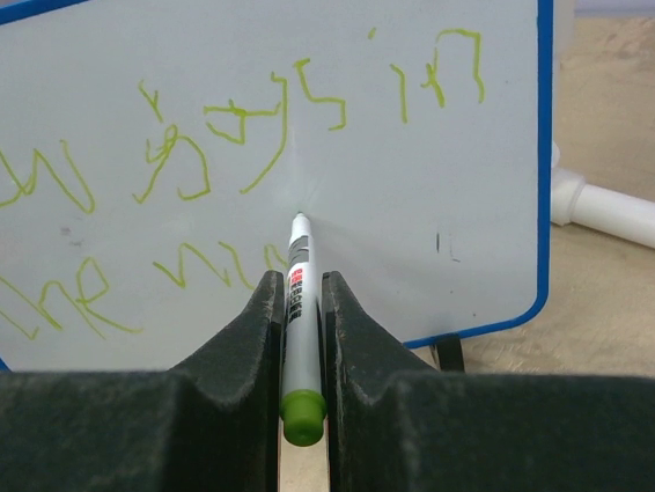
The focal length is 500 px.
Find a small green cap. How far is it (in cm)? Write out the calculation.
Position in the image: (302, 404)
Edge pixels: (303, 389), (303, 446)
Apparent size = 446 − 389 = 57 px
Actual size ≈ 1.0 cm
Distance from the camera = focal length × actual size ÷ apparent size = 500 × 1.0 ÷ 57 = 8.8 cm
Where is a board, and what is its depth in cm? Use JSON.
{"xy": [90, 138], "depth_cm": 19.9}
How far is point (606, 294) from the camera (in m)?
0.283
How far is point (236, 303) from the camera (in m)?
0.240
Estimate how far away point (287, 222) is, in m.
0.214
